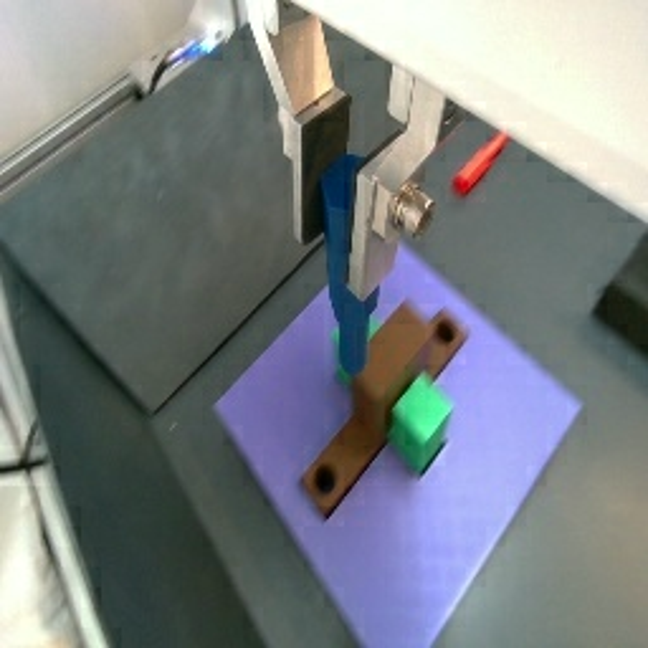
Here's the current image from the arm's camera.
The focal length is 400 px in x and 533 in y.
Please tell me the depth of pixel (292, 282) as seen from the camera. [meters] Approximately 0.492 m
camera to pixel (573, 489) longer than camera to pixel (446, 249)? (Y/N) N
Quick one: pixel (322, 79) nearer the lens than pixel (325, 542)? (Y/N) Y
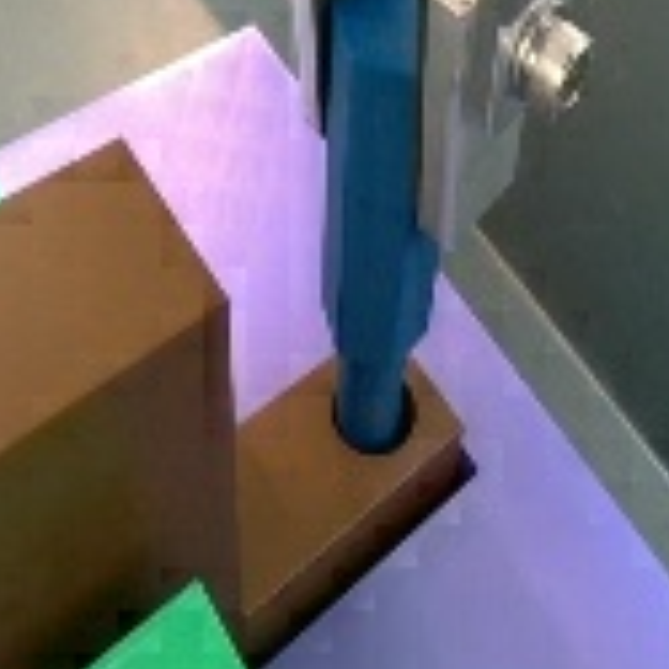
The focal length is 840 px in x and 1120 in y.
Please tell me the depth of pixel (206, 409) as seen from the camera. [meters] Approximately 0.116 m
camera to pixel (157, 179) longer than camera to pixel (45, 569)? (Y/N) Y
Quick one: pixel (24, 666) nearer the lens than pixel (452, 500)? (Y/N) Y
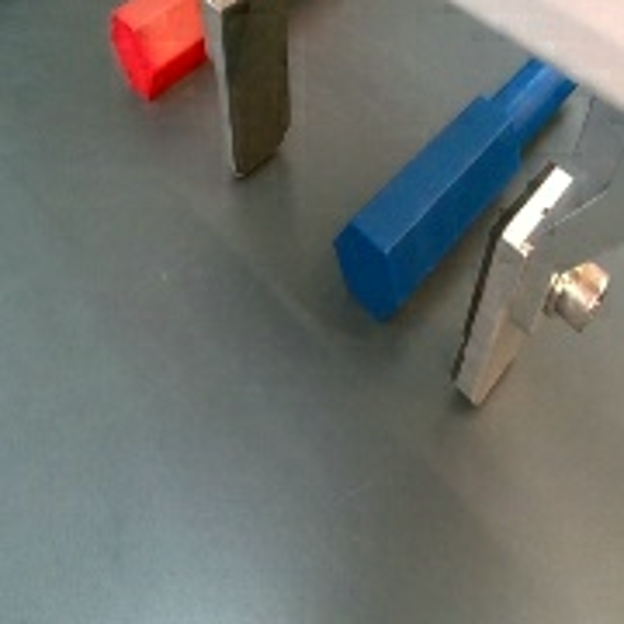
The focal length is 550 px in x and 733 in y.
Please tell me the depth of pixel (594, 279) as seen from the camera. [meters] Approximately 0.110 m
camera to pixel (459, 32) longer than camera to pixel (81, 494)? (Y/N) Y
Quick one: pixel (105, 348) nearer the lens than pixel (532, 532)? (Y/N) N
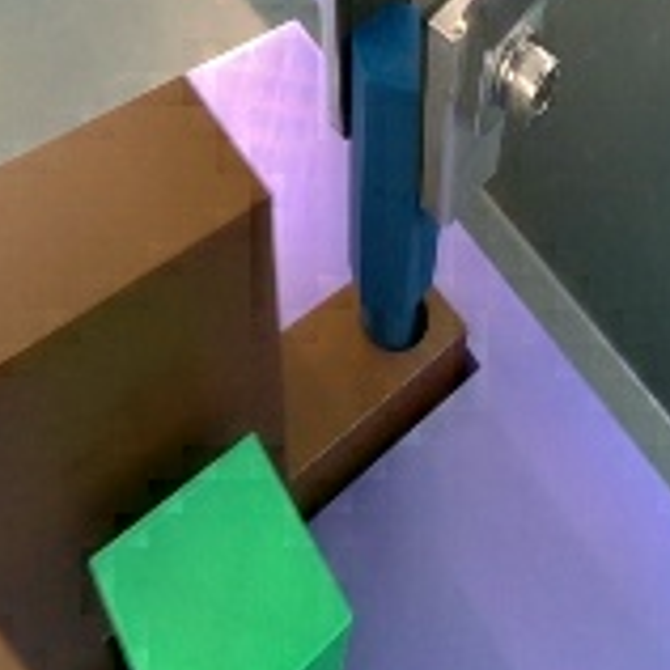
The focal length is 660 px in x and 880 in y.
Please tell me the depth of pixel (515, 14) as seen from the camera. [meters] Approximately 0.107 m
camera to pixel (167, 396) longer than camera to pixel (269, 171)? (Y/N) N
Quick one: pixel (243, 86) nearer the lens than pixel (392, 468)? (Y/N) N
